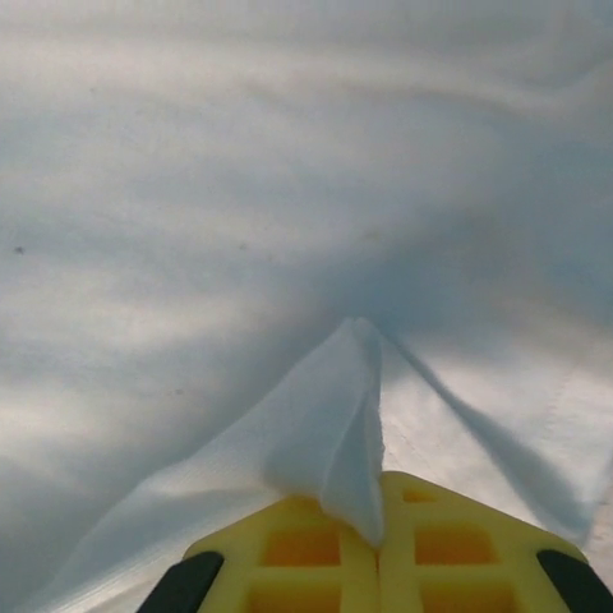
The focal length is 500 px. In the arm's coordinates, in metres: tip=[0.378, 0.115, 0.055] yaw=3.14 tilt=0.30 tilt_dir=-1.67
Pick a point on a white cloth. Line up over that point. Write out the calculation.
White cloth: at (461, 198)
Spot straight below the gripper: (373, 415)
Error right in the picture ≈ 0.023 m
Error up in the picture ≈ 0.057 m
Picture right, in the arm's axes = (cos(yaw), sin(yaw)) = (cos(3.14), sin(3.14)) = (-1.000, 0.002)
Picture up, in the arm's axes = (-sin(yaw), cos(yaw)) = (-0.002, -1.000)
Move = error right × picture right + error up × picture up = 0.023 × (-1.000, 0.002) + 0.057 × (-0.002, -1.000) = (-0.023, -0.057) m
Goal = tip + move = (0.378, 0.115) + (-0.023, -0.057) = (0.355, 0.058) m
Distance to move = √((-0.023)² + (-0.057)²) = 0.061 m
Lined up before the move (within 0.02 m)? 0.061 ≥ 0.02, so no
